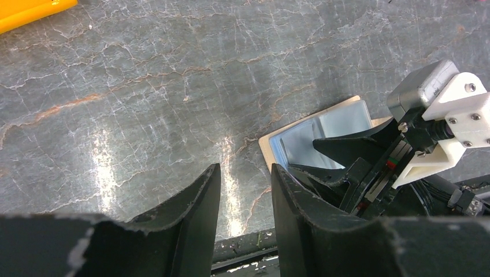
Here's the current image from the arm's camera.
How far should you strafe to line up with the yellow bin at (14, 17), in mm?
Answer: I'd say 170mm left.
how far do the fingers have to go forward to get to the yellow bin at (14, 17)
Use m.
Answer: Approx. 0.106m.
